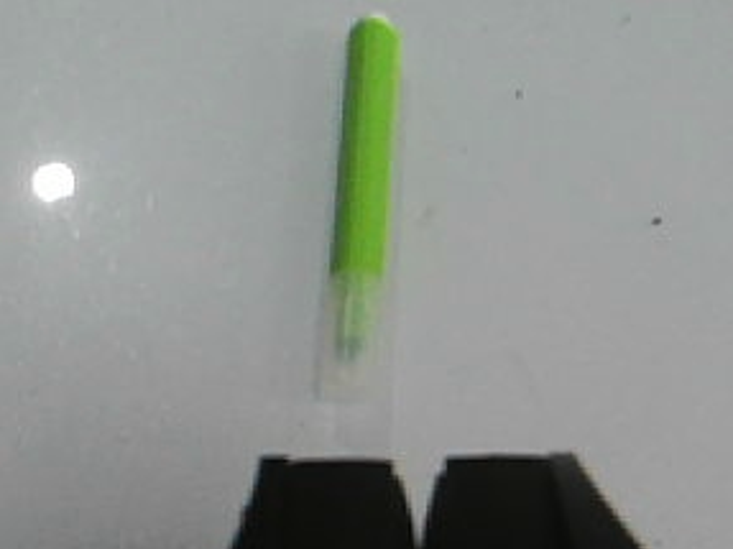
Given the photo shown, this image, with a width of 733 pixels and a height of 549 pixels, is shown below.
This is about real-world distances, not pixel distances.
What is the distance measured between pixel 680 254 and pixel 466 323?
6.9 centimetres

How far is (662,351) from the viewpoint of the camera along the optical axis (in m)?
0.360

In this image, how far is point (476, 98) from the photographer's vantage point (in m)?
0.400

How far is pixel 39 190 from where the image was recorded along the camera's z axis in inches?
15.03

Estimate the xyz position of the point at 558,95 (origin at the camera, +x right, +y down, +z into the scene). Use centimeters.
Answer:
(6.2, -5.8, 40.1)

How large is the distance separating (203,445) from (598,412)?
10.9cm

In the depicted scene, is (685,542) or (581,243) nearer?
(685,542)

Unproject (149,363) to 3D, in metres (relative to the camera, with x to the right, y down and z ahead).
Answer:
(-0.061, 0.025, 0.356)

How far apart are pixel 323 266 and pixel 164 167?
6.0 centimetres

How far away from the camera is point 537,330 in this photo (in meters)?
0.362

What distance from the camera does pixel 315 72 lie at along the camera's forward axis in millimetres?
404

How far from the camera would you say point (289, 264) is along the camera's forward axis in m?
0.371

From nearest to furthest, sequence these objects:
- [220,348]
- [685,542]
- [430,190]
[685,542]
[220,348]
[430,190]

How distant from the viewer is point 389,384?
0.355 m

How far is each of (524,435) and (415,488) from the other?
0.034 m

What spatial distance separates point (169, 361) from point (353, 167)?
3.19 inches

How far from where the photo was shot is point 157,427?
348mm

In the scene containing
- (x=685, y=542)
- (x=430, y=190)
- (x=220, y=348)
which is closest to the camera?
(x=685, y=542)

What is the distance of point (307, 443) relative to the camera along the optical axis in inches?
13.64

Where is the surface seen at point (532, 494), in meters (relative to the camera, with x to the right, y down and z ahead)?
(0.015, 0.019, 0.113)

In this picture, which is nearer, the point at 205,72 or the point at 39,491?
the point at 39,491

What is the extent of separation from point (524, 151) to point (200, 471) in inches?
5.51
